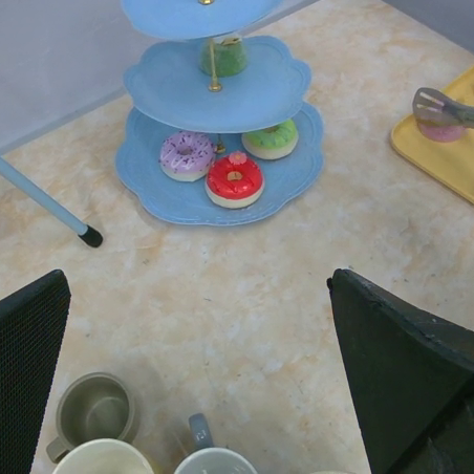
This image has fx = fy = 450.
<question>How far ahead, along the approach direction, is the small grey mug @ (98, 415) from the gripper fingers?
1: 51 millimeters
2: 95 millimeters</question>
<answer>1</answer>
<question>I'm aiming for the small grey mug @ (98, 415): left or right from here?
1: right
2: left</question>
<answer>2</answer>
